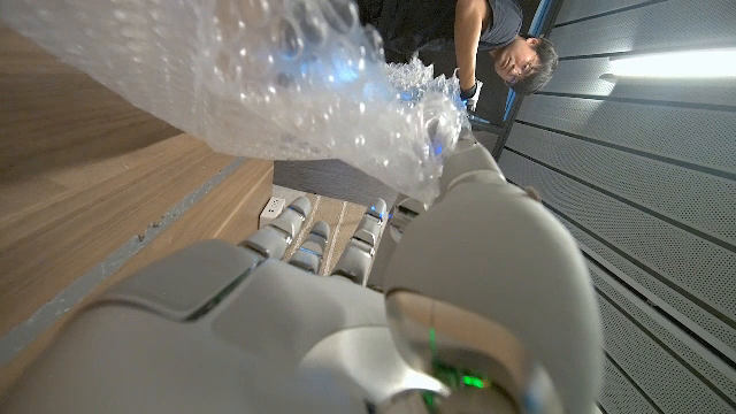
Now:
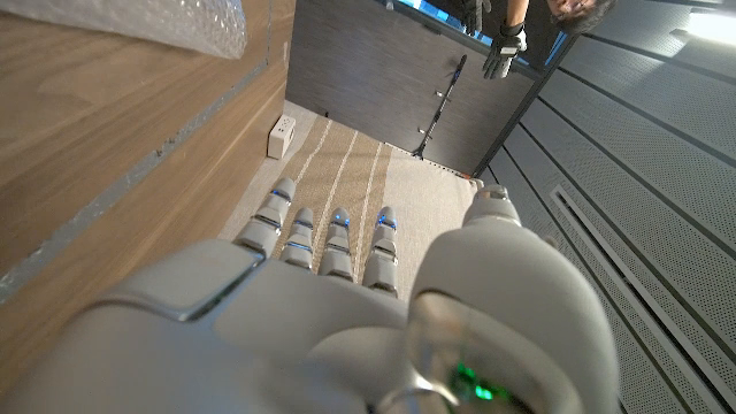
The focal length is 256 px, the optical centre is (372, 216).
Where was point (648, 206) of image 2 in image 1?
[639, 222]
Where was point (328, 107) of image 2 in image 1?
[315, 188]
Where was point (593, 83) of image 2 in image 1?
[549, 126]
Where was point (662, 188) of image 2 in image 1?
[646, 202]
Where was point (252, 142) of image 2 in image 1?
[243, 224]
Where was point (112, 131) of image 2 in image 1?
[88, 216]
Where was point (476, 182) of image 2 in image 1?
hidden
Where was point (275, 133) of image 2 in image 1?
[265, 214]
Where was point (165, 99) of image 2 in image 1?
[149, 183]
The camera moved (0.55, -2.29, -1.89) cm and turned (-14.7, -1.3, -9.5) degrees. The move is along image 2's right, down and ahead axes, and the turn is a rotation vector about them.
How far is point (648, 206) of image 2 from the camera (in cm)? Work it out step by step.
Match in image 1: (639, 222)
Lens distortion: small
With the camera's turn undone = (639, 222) rotated by (14.7, 1.3, 9.5) degrees = (653, 201)
Shift in x = 653 - 648 = 5 px, too small to triangulate
Estimated depth: about 114.5 cm
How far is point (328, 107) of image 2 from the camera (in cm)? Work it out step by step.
Match in image 1: (315, 188)
Lens distortion: small, but non-square pixels can throw off triangulation
Estimated depth: about 201.7 cm
